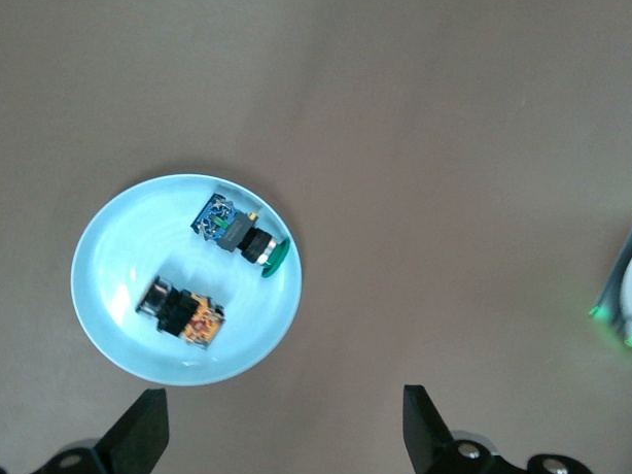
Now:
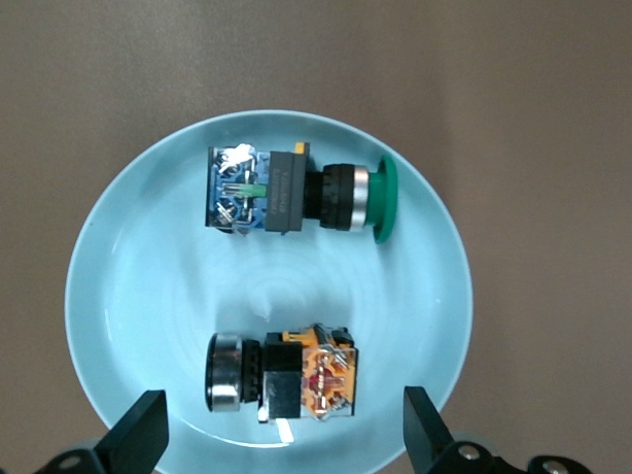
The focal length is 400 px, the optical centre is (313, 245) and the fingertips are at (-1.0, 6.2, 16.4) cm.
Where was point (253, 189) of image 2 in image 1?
[222, 222]
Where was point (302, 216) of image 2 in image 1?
[236, 246]
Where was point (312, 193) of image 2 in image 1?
[246, 238]
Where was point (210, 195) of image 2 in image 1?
[201, 214]
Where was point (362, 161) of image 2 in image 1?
[276, 235]
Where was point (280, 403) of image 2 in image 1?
[173, 325]
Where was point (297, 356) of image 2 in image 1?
[194, 307]
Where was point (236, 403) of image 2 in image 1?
[151, 316]
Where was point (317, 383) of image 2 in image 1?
[196, 325]
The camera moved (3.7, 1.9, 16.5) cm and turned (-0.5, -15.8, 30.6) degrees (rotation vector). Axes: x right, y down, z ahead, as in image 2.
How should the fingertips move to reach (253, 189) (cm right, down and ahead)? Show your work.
Same point in image 1: (222, 222)
Lens distortion: small
With the camera's turn undone = (222, 222) rotated by (0.5, 15.8, -30.6) degrees = (329, 239)
Shift in x = 329 - 253 = 76 px
Pixels from centre = 329 - 313 = 16 px
Depth = (focal length * move right - pixels from centre * move ahead) / shift = (400 * 3.7 - 16 * 16.5) / 76 = (1480 - 264) / 76 = 1216 / 76 = 16.0 cm
Right of the camera = (x - centre x) * depth / focal length = (253 - 313) * 16.0 / 400 = -2.4 cm
Down from the camera = (y - centre y) * depth / focal length = (189 - 245) * 16.0 / 400 = -2.2 cm
From the fingertips = (right, down, depth) - fingertips = (-2.4, -2.2, 16.0) - (-1.0, 6.2, 16.4) = (-1.4, -8.4, -0.4) cm
Between the fingers? no
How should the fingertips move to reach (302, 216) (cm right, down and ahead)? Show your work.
Same point in image 1: (236, 246)
Lens distortion: small
With the camera's turn undone = (236, 246) rotated by (0.5, 15.8, -30.6) degrees = (352, 253)
Shift in x = 352 - 302 = 50 px
Pixels from centre = 352 - 313 = 39 px
Depth = (focal length * move right - pixels from centre * move ahead) / shift = (400 * 3.7 - 39 * 16.5) / 50 = (1480 - 643.5) / 50 = 836.5 / 50 = 16.7 cm
Right of the camera = (x - centre x) * depth / focal length = (302 - 313) * 16.7 / 400 = -0.5 cm
Down from the camera = (y - centre y) * depth / focal length = (216 - 245) * 16.7 / 400 = -1.2 cm
From the fingertips = (right, down, depth) - fingertips = (-0.5, -1.2, 16.7) - (-1.0, 6.2, 16.4) = (0.5, -7.4, 0.3) cm
Between the fingers? no
